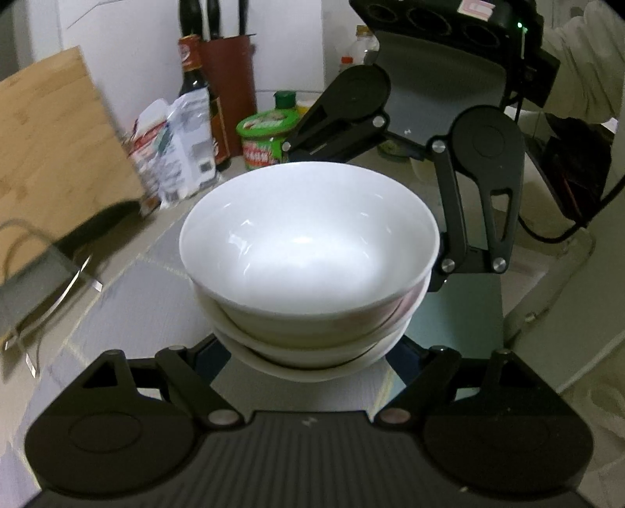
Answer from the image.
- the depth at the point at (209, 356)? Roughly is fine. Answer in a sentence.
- The depth is 11 centimetres.
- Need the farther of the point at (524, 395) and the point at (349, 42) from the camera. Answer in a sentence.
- It's the point at (349, 42).
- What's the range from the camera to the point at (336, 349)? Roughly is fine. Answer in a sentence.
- It's roughly 9 centimetres from the lens.
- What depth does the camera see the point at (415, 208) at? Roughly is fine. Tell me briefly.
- 13 centimetres or so.
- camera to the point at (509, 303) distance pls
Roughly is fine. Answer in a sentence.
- Its depth is about 27 centimetres.
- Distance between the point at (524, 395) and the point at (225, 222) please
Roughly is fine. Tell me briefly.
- Approximately 14 centimetres.
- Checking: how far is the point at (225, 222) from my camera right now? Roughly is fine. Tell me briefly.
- Roughly 14 centimetres.
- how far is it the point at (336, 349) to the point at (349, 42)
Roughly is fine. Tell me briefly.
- About 59 centimetres.
